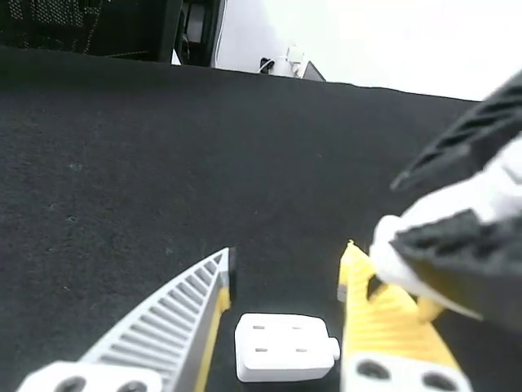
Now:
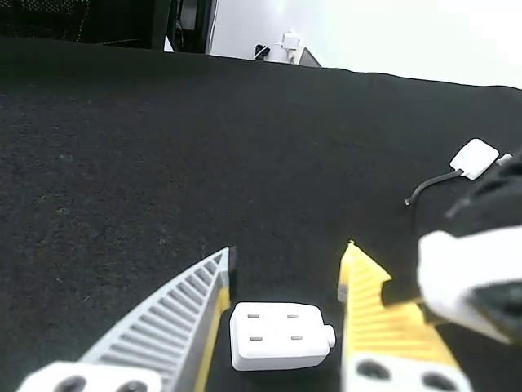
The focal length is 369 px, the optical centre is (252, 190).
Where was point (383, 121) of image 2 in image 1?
[387, 134]
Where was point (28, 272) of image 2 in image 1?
[36, 279]
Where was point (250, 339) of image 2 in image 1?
[256, 350]
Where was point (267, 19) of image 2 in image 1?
[272, 32]
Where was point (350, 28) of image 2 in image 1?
[354, 42]
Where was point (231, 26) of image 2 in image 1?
[236, 39]
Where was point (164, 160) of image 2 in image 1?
[171, 171]
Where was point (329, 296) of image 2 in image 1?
[333, 307]
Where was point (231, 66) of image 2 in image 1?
[237, 79]
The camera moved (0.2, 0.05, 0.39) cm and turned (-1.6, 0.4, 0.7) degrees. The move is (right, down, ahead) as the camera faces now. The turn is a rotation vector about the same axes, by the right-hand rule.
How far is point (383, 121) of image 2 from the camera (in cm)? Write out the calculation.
Match in image 1: (387, 134)
Lens distortion: small
Without the rotation = (387, 134) rotated by (1.6, -0.4, -0.7) degrees = (384, 122)
Parallax in x = 384 - 383 = 1 px, too small to triangulate
Depth by eye ≈ 42.1 cm
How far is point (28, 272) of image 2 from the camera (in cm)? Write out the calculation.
Match in image 1: (36, 279)
Lens distortion: small
Without the rotation = (36, 279) rotated by (1.6, -0.4, -0.7) degrees = (35, 271)
Parallax in x = 35 - 28 = 7 px, too small to triangulate
Depth by eye ≈ 19.9 cm
